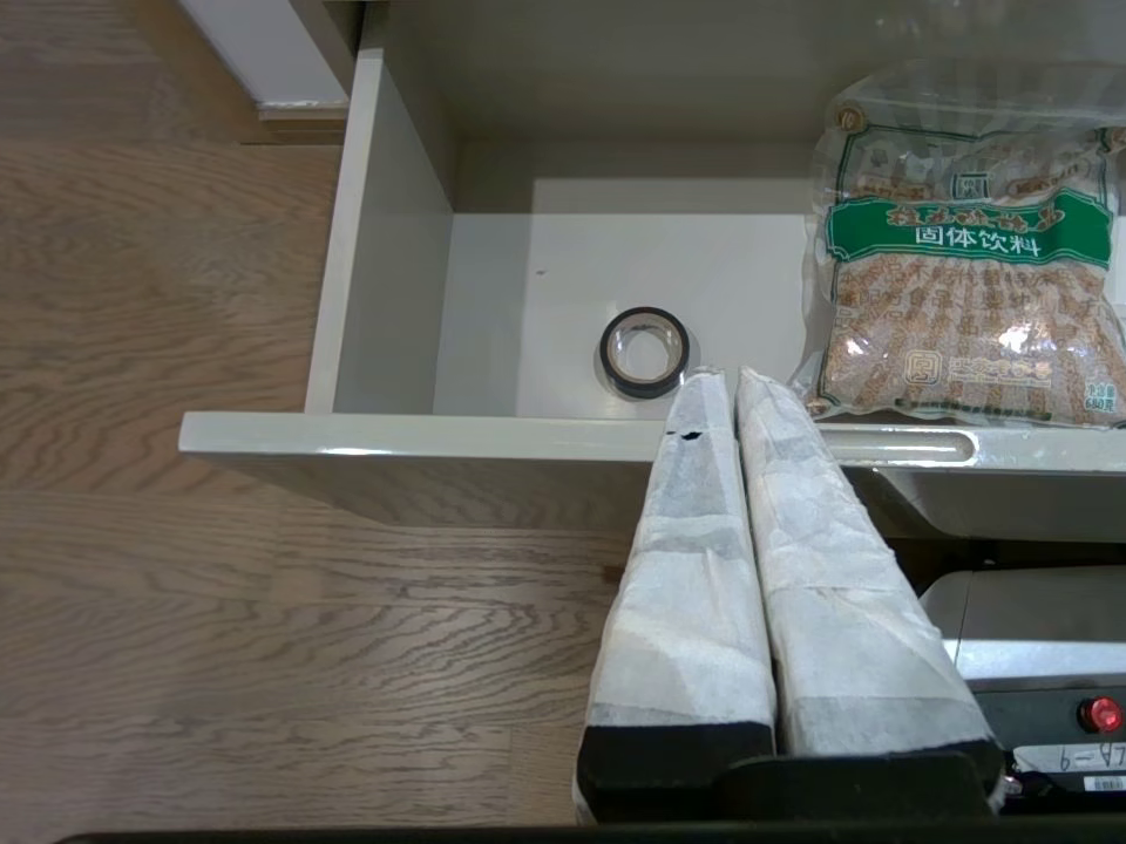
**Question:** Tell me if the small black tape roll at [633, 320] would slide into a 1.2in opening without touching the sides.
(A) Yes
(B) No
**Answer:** B

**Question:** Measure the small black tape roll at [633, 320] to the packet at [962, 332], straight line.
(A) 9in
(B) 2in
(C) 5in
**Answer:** A

